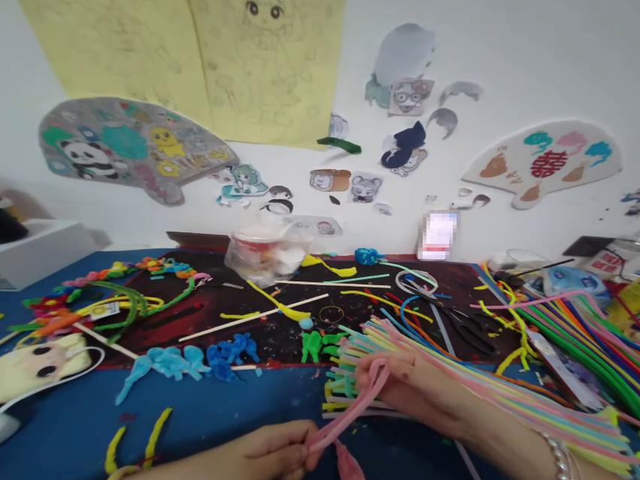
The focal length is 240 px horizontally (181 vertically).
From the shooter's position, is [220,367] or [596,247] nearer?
[220,367]

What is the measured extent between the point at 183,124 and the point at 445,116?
44.2cm

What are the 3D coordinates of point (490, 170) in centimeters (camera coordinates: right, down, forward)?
(34.9, -18.8, 45.7)

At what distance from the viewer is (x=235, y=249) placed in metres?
0.42

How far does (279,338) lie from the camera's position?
35.7cm

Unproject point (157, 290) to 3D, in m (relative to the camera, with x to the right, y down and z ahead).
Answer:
(-0.270, 0.112, 0.428)

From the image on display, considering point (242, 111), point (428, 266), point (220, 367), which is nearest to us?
point (220, 367)

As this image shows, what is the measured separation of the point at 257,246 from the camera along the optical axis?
411mm

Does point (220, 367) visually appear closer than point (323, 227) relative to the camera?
Yes

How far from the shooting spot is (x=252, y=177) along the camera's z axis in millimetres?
486

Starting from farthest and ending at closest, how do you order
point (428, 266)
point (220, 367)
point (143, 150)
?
1. point (428, 266)
2. point (143, 150)
3. point (220, 367)

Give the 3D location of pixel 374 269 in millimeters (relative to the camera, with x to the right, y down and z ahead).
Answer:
(124, 88, 528)

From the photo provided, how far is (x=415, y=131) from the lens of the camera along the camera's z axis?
0.41 metres

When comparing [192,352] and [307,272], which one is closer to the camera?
[192,352]

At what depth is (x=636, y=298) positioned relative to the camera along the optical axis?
41.7 centimetres

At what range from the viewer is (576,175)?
0.46 m

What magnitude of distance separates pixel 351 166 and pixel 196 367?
1.565 feet

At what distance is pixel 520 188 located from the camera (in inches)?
18.93

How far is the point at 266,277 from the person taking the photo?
0.46m

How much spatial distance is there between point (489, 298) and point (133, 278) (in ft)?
2.25

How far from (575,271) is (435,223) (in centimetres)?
38.3

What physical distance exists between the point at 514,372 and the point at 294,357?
1.042 ft

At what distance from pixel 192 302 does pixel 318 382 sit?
249 mm
